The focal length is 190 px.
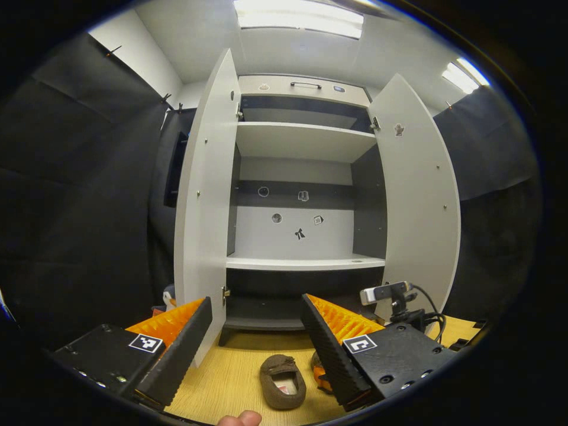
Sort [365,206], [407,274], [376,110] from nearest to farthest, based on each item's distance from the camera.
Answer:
1. [407,274]
2. [376,110]
3. [365,206]

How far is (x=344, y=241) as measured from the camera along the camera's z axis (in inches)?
28.87

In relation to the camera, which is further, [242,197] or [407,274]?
[242,197]

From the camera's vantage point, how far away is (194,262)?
0.735 feet

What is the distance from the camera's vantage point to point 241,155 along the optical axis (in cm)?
71.5

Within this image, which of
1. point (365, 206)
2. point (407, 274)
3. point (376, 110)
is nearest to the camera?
point (407, 274)

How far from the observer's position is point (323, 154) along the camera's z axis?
2.287 feet

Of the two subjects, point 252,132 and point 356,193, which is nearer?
point 252,132

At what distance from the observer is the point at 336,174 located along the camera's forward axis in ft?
2.446

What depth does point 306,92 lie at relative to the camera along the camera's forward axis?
1.766 ft

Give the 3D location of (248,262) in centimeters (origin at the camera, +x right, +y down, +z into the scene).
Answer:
(-8.5, 13.9, 44.7)

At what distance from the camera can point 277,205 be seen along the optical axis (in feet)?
2.349

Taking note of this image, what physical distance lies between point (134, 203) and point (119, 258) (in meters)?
0.291

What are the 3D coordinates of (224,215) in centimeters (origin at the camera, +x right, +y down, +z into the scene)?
(-13.1, 0.7, 40.4)

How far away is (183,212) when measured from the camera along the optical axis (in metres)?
0.196

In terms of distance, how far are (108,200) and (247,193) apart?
584mm

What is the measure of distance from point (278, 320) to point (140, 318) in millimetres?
720

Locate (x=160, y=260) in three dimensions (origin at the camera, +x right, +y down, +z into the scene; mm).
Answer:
(-616, 272, 776)

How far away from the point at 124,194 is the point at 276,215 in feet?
2.203

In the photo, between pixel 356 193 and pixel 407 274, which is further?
pixel 356 193

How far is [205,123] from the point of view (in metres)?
0.233

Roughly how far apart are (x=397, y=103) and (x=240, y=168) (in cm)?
61.2

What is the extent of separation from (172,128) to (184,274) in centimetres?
114.9
